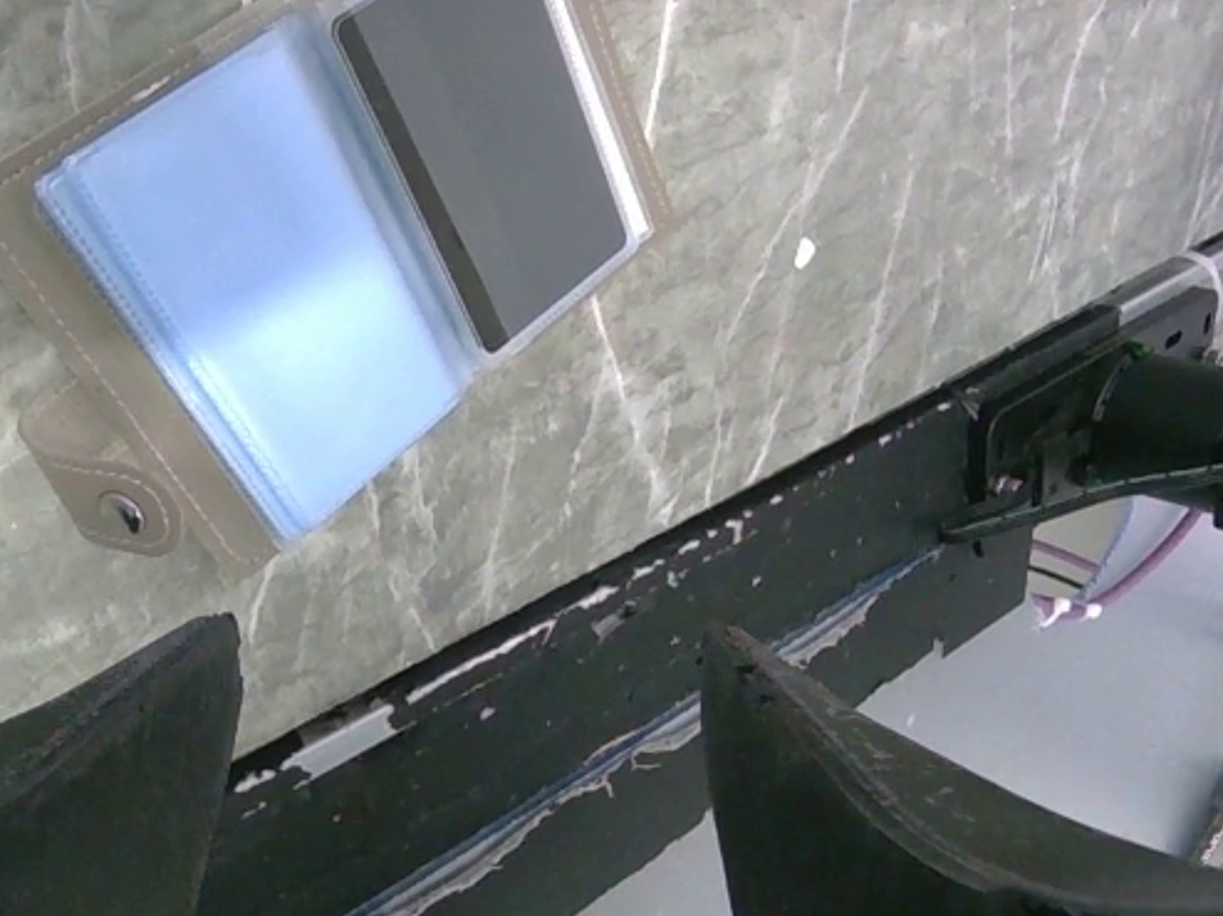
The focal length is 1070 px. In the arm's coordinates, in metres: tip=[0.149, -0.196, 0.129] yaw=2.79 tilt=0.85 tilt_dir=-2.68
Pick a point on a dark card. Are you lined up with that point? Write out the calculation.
Dark card: at (484, 127)
Spot straight below the gripper: (172, 471)
Offset right in the image ~ 0.080 m
Offset up in the image ~ 0.073 m
Image right, in the arm's axes = (cos(yaw), sin(yaw)) = (cos(2.79), sin(2.79)) = (-0.939, 0.344)
Image up, in the arm's axes = (-sin(yaw), cos(yaw)) = (-0.344, -0.939)
Move = offset right * image right + offset up * image up = 0.080 * (-0.939, 0.344) + 0.073 * (-0.344, -0.939) = (-0.100, -0.041) m
New position = tip + move = (0.149, -0.196) + (-0.100, -0.041) = (0.049, -0.237) m
Length of the move = sqrt((-0.100)**2 + (-0.041)**2) = 0.108 m
Lined up (within 0.02 m)? 0.108 >= 0.02, so no
